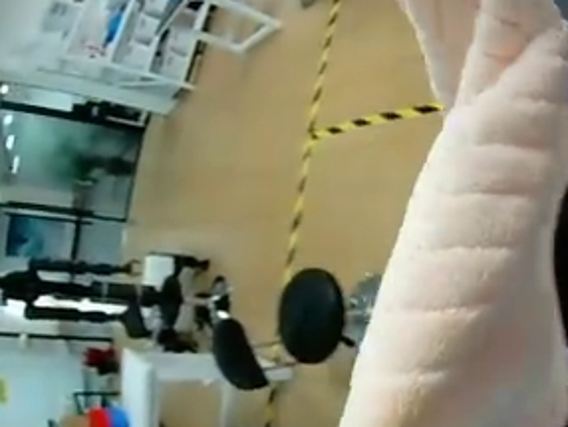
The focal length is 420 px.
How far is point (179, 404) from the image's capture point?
244.4 cm

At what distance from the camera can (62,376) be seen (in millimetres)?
3495

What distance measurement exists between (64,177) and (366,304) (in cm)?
349.4

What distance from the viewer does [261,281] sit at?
80.20 inches

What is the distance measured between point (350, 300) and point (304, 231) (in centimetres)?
46.0

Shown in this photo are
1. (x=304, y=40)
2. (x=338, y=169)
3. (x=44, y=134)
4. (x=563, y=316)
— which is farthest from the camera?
(x=44, y=134)

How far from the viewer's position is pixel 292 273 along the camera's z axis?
1.854 metres

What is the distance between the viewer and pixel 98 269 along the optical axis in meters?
2.302

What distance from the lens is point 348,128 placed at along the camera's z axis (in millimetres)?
1773

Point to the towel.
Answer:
(481,273)

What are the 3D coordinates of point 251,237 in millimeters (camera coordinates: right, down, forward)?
(-171, 122, 2199)

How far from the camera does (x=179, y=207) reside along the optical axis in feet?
10.107

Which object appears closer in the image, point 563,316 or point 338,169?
point 563,316

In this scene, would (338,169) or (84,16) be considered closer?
(338,169)

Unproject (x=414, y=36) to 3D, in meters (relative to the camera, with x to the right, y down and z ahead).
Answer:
(0.498, -0.758, 1.588)

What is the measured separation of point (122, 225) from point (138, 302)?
2025mm

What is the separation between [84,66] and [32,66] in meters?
0.434

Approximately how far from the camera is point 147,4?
3160 millimetres
